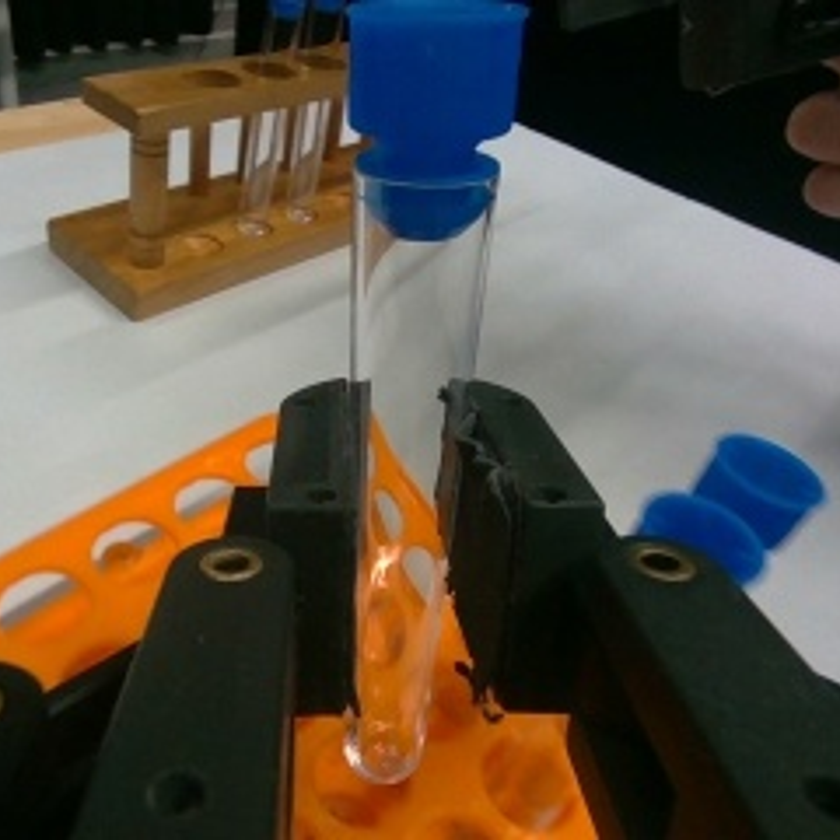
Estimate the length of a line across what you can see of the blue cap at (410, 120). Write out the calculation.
Real size ≈ 1.3 cm
Opposite edges: (351, 120), (512, 120)
Apparent size = 512 - 351 = 161 px
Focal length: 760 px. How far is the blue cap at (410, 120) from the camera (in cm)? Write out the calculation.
Depth = focal length · real size / apparent size = 760 · 1.3 / 161 = 6.1 cm
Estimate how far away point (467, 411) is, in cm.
7.7
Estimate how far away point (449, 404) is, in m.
0.075
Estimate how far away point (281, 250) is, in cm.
35.2
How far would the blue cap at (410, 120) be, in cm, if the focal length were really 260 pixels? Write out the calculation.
Depth = focal length · real size / apparent size = 260 · 1.3 / 161 = 2.1 cm
